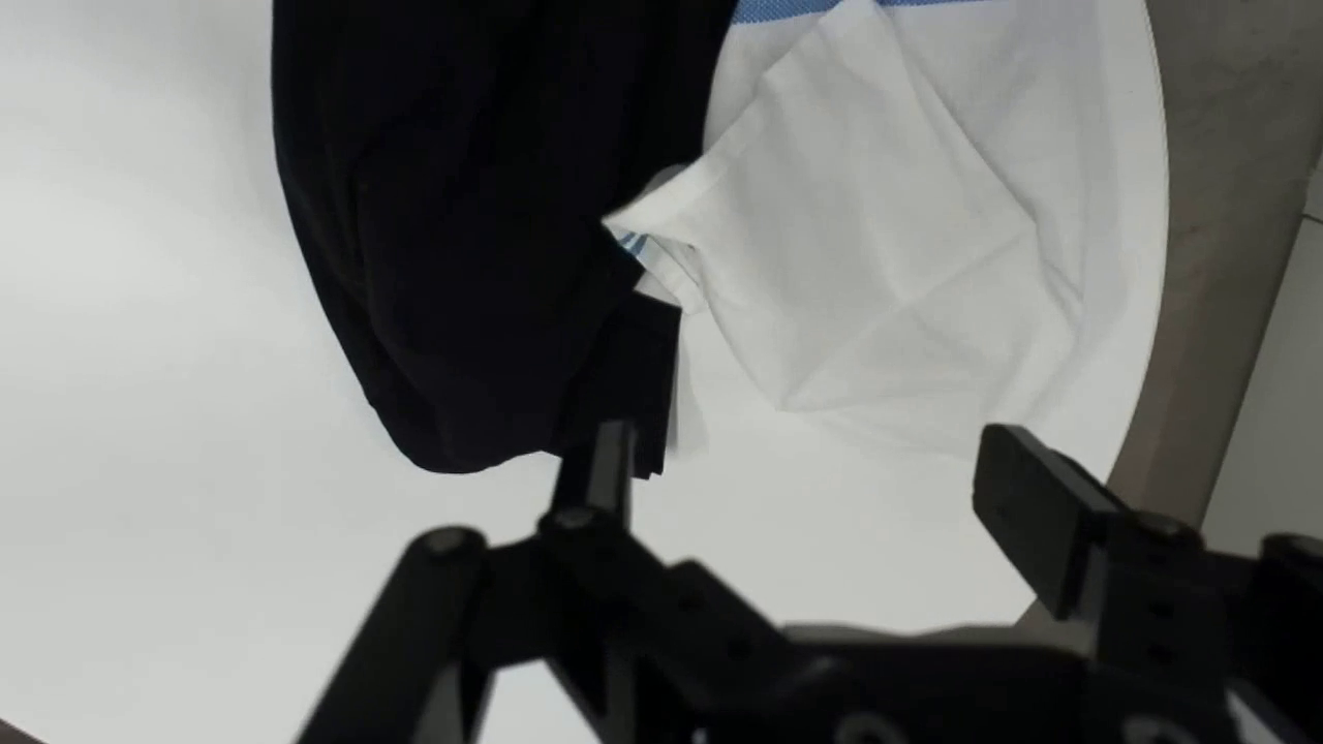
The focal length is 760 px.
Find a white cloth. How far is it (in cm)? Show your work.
Location: (842, 228)
Edges: (737, 356), (968, 139)
Apparent size = √((968 - 737)² + (356 - 139)²) = 317 px
True size ≈ 16.8 cm
Depth = focal length · true size / apparent size = 760 · 16.8 / 317 = 40.3 cm
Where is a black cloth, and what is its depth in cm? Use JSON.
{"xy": [484, 117], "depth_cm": 32.5}
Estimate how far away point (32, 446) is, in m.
0.49
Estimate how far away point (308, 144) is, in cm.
34.9
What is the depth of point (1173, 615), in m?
0.09
